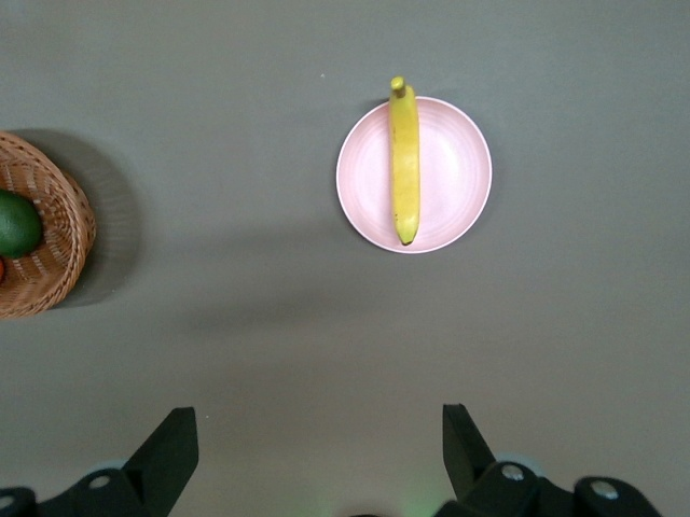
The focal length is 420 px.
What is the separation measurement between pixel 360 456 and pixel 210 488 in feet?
0.832

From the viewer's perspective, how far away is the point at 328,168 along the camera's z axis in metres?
0.556

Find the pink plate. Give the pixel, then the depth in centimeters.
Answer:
(458, 171), 54.5 centimeters

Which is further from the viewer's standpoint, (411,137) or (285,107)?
(285,107)

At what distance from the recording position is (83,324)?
2.031 feet

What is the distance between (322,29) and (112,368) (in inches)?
22.58

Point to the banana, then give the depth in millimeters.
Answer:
(403,161), 505 millimeters

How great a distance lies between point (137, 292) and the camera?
60.4cm

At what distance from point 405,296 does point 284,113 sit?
297mm

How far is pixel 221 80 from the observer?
21.09 inches

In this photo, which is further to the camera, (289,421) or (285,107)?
(289,421)

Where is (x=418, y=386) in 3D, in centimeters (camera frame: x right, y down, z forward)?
(10.6, 18.7, 61.9)

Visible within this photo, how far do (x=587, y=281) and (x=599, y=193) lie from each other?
12.1cm

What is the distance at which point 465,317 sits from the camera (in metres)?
0.592

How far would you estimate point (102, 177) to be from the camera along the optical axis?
0.568 meters

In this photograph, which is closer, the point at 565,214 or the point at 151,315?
the point at 565,214

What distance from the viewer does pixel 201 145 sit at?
555 millimetres

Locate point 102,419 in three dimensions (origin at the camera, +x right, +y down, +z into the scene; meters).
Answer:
(-0.387, 0.253, 0.655)

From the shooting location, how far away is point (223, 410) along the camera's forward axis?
0.642m
